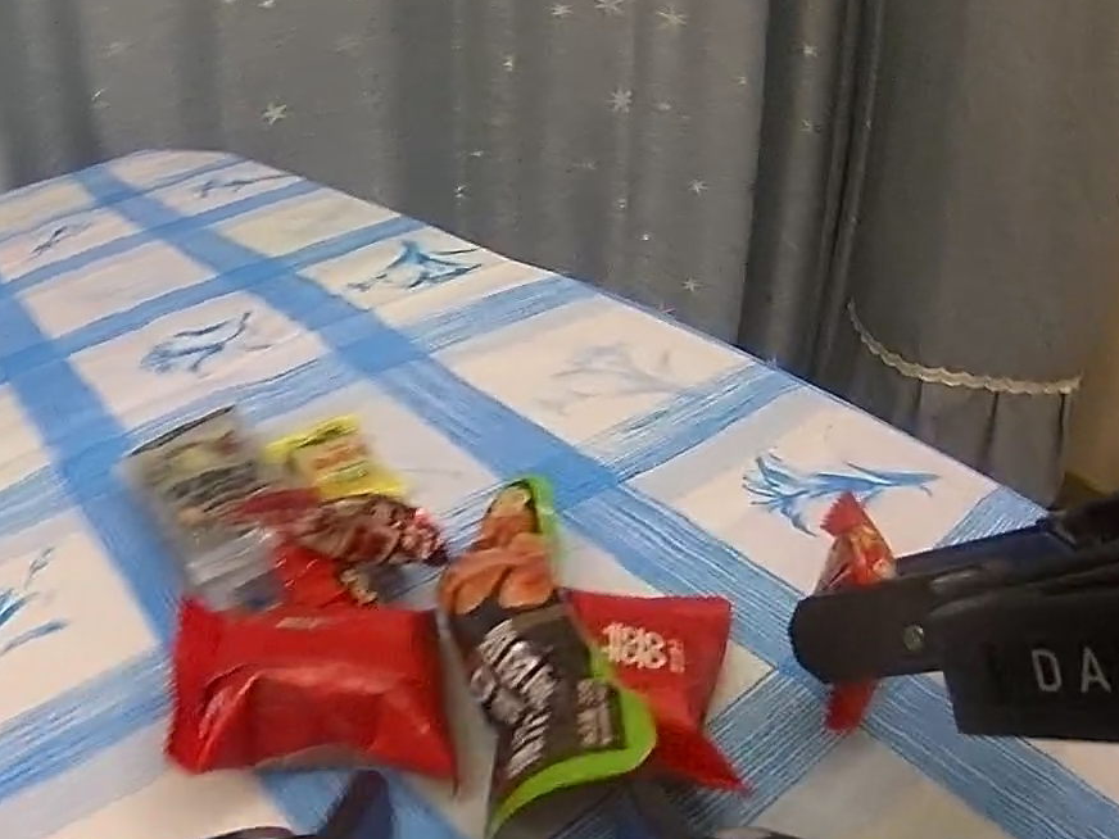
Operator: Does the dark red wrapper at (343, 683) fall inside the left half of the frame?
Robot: Yes.
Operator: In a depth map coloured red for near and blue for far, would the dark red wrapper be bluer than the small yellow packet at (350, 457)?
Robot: No.
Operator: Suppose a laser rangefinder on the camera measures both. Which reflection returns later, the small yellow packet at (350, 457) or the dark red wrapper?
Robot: The small yellow packet.
